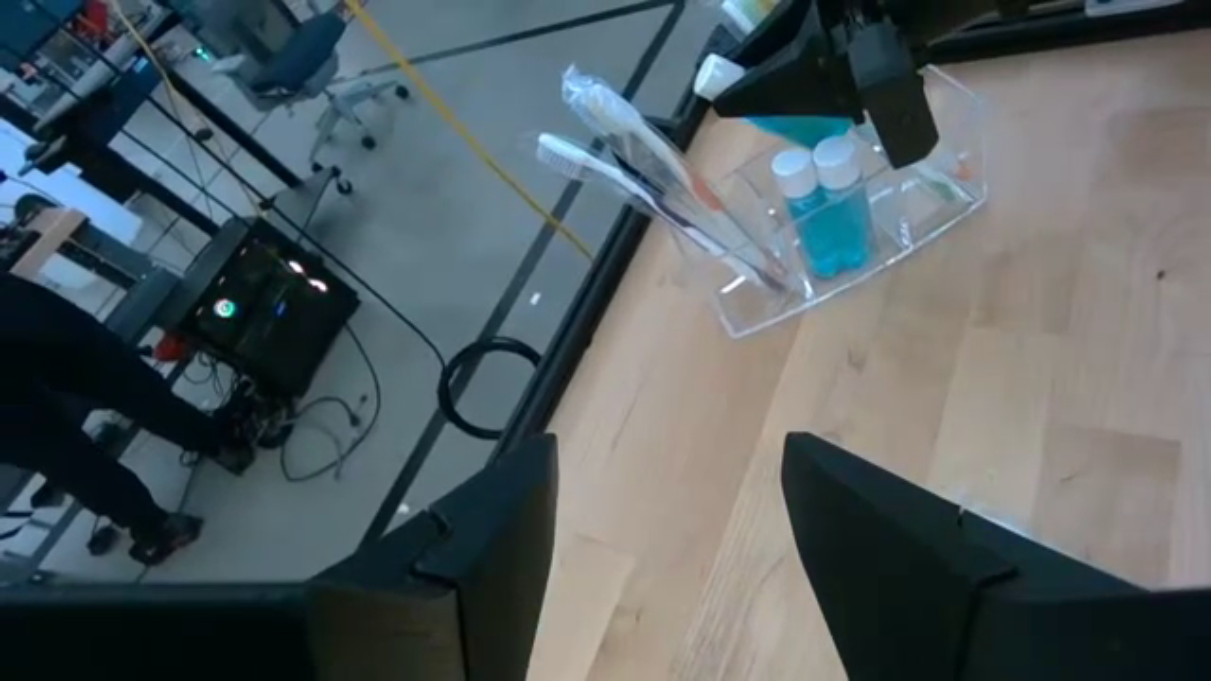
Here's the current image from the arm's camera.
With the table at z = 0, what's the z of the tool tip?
about 243 mm

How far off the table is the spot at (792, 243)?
about 47 mm

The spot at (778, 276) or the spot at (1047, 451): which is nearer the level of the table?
the spot at (1047, 451)

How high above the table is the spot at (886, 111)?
about 152 mm

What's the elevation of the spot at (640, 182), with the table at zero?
about 117 mm

